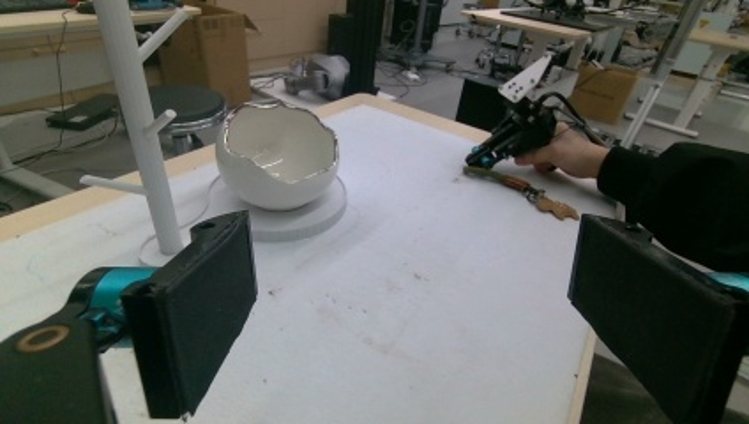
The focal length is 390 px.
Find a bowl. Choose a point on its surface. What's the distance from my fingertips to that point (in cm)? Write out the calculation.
Where the fingertips would meet: pixel (407, 237), depth ~ 11.4 cm
Bowl: pixel (276, 145), depth ~ 47.3 cm
Ahead = object depth - fingertip depth = 47.3 - 11.4 = 35.9 cm
Right of the fingertips ~ -13.1 cm
Down from the fingertips ~ -8.9 cm
Distance = sqrt(ahead**2 + right**2 + down**2) = sqrt(35.9**2 + (-13.1)**2 + (-8.9)**2) = 39.2 cm
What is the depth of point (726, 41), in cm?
287.3
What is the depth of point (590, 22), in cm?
208.5
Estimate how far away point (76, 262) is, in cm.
36.6
